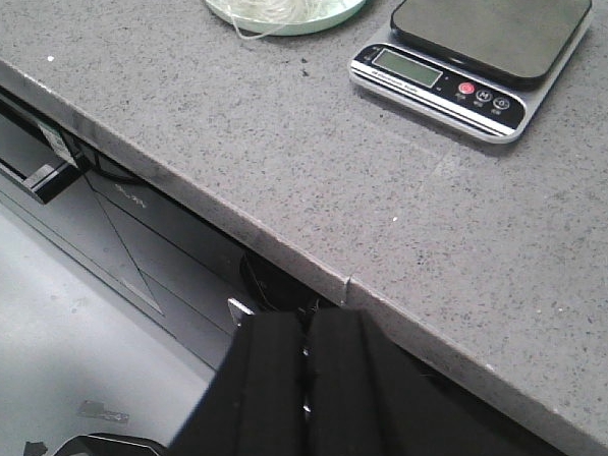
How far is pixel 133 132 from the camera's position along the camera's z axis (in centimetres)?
39.8

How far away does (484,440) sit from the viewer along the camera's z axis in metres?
0.071

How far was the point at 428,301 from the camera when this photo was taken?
32.1 cm

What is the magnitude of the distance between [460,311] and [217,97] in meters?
0.258

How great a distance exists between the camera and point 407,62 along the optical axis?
41.2 centimetres

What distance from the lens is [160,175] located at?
397 millimetres

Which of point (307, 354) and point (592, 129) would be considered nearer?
point (307, 354)

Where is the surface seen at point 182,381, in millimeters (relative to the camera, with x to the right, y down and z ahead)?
(-287, 363, 1200)

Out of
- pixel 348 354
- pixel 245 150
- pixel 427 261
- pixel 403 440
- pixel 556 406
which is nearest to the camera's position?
pixel 403 440

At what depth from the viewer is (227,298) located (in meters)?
0.620

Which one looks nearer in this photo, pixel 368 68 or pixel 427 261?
pixel 427 261

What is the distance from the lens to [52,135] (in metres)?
0.572

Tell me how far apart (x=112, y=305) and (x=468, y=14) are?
1134 mm

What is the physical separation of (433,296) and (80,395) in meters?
1.100

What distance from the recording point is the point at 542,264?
0.337 meters

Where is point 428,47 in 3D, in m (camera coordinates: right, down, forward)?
(0.102, -0.148, 0.412)

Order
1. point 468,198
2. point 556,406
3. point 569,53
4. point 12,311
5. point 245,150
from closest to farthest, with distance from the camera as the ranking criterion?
point 556,406
point 468,198
point 245,150
point 569,53
point 12,311

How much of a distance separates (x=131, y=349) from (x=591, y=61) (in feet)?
3.698

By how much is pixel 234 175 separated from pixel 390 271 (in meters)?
0.136

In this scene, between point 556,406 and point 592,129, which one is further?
point 592,129

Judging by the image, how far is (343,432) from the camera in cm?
7.6

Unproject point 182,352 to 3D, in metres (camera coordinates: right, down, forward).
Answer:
(-0.296, 0.304, 1.231)

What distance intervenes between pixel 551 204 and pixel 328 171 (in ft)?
0.526
